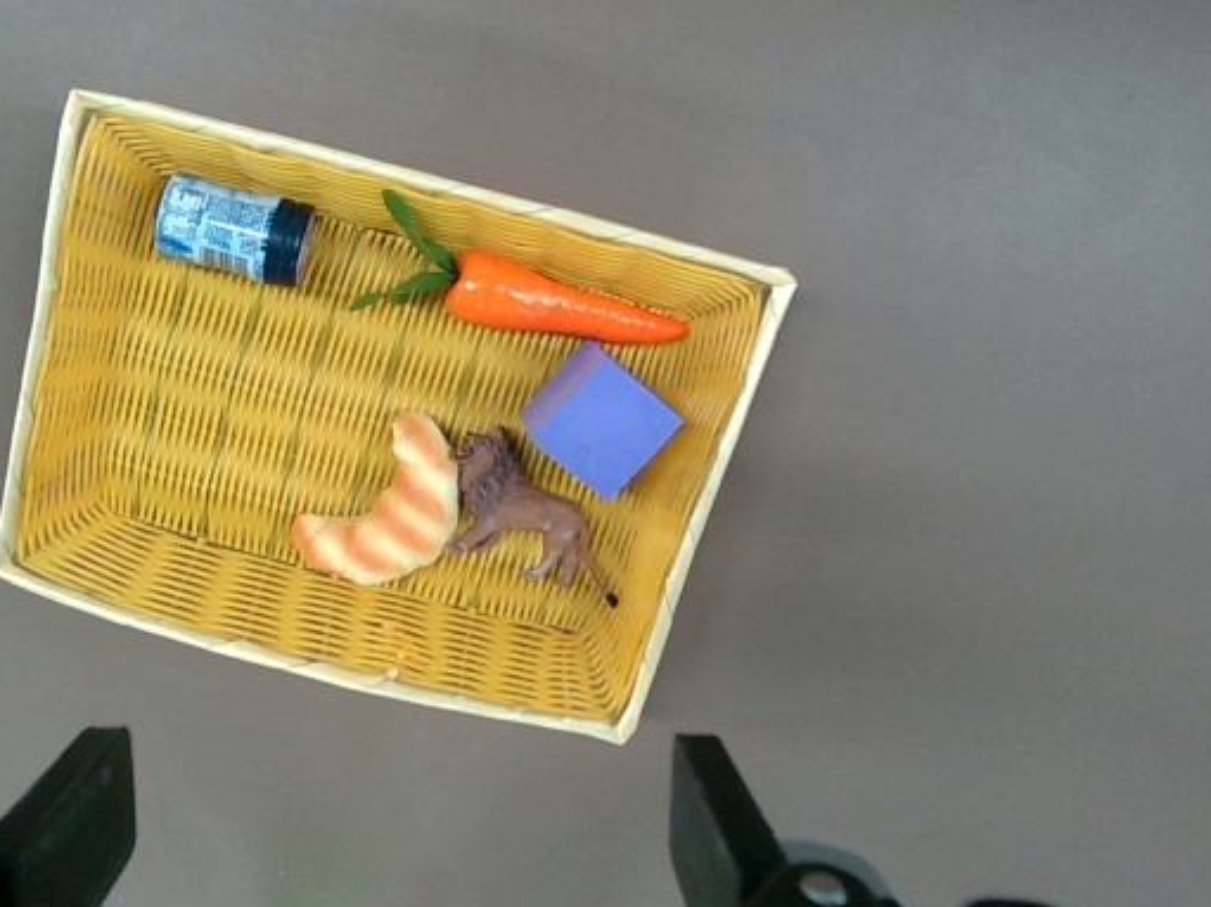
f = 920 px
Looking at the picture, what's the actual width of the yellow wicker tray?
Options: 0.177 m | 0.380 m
0.380 m
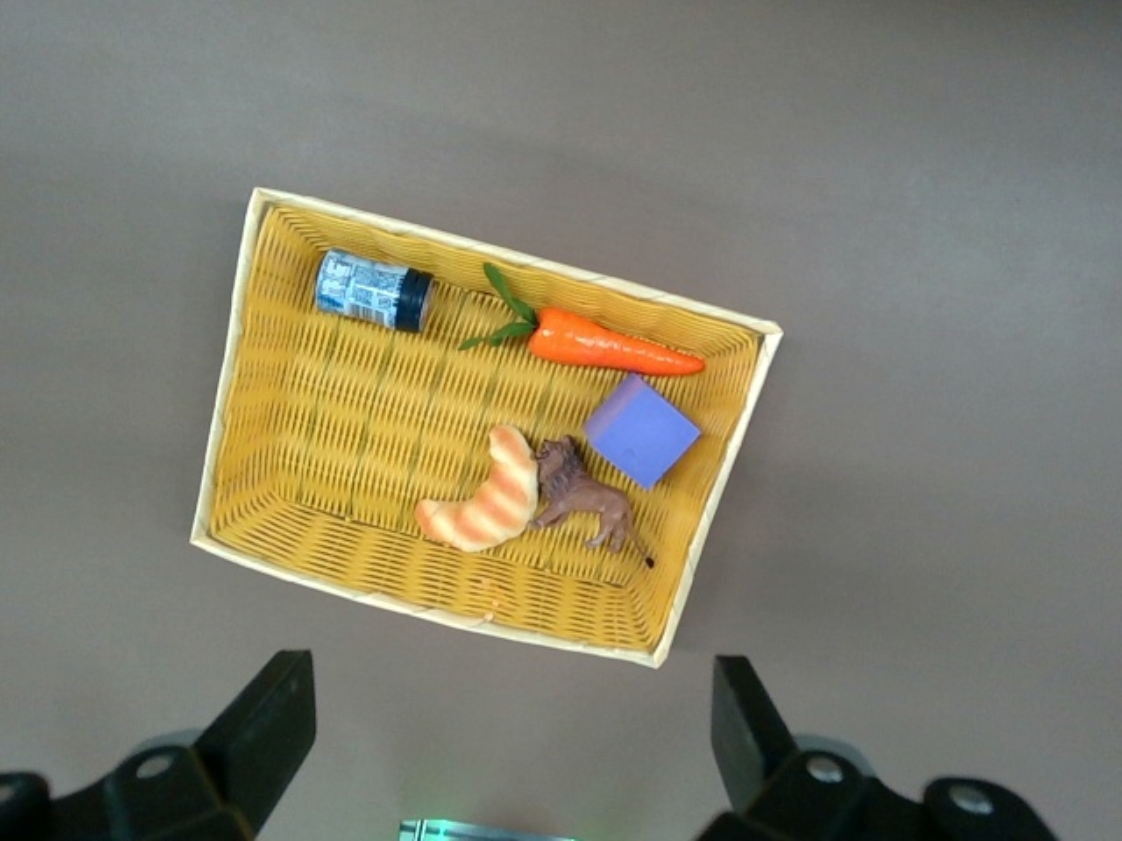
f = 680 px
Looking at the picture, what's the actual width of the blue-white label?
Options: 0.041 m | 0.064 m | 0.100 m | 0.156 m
0.041 m
